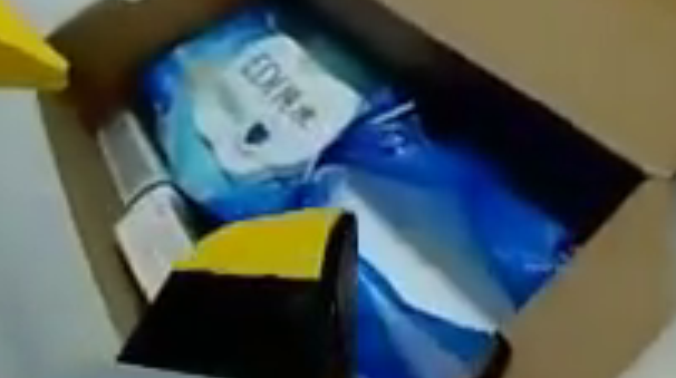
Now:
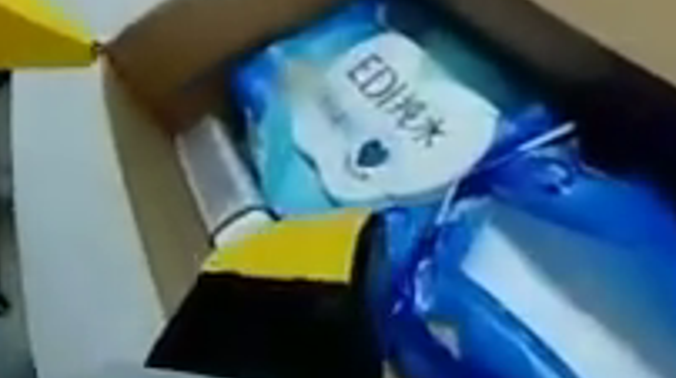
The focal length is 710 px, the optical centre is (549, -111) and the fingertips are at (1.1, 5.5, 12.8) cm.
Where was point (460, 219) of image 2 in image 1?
[320, 180]
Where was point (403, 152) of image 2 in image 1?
[281, 131]
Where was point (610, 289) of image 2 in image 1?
[430, 228]
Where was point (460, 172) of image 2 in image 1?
[324, 144]
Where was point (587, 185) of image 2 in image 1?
[419, 149]
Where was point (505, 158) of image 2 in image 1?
[357, 130]
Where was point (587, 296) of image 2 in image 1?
[412, 234]
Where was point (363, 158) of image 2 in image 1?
[249, 138]
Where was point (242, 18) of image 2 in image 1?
[152, 23]
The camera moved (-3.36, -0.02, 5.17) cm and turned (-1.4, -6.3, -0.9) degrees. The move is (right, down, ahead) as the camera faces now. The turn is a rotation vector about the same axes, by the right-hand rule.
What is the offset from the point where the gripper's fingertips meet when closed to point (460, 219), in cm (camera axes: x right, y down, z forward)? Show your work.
Match in image 1: (320, 180)
Lens distortion: too large to triangulate
Depth ≈ 21.0 cm
Right of the camera ≈ -2.9 cm
Down from the camera ≈ 10.6 cm
Offset = (right, down, depth) - fingertips = (-2.9, 10.6, 21.0) - (1.1, 5.5, 12.8) = (-4.0, 5.1, 8.2) cm
If I closed now, would that point be between the fingertips? no
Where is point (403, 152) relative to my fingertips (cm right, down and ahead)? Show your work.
Match in image 1: (281, 131)
Lens distortion: too large to triangulate
Depth ≈ 25.6 cm
Right of the camera ≈ -5.6 cm
Down from the camera ≈ 10.1 cm
Offset = (right, down, depth) - fingertips = (-5.6, 10.1, 25.6) - (1.1, 5.5, 12.8) = (-6.7, 4.6, 12.8) cm
If I closed now, would that point be between the fingertips? no
